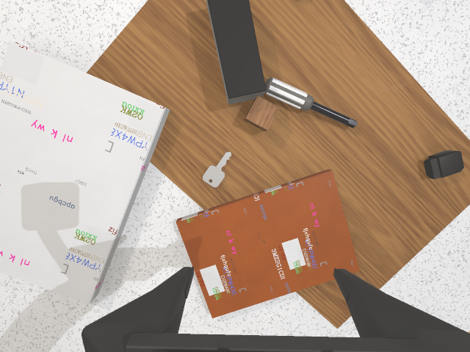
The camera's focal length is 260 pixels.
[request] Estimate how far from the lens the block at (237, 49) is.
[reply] Roughly 24.8 centimeters
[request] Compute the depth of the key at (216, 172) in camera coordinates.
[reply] Roughly 30.5 centimeters
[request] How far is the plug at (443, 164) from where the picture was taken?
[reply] Roughly 30.0 centimeters
